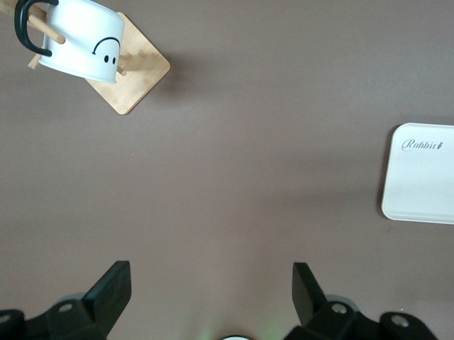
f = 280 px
Is the black loop handle left or right of the gripper, and by how much?
A: left: 21.2 cm
B: right: 21.2 cm
Answer: A: left: 21.2 cm
How far is the black loop handle displaced vertically from the end effector's aim, in the end effector frame?
A: up: 20.7 cm
B: down: 20.7 cm
Answer: A: up: 20.7 cm
How far is the cup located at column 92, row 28 from where the fingertips are?
A: 7.7 cm
B: 30.9 cm
C: 15.4 cm
D: 62.0 cm
Answer: B: 30.9 cm
if the hand moves 9.8 cm straight ahead, does it still fall short of the black loop handle
A: No
B: Yes
Answer: B: Yes
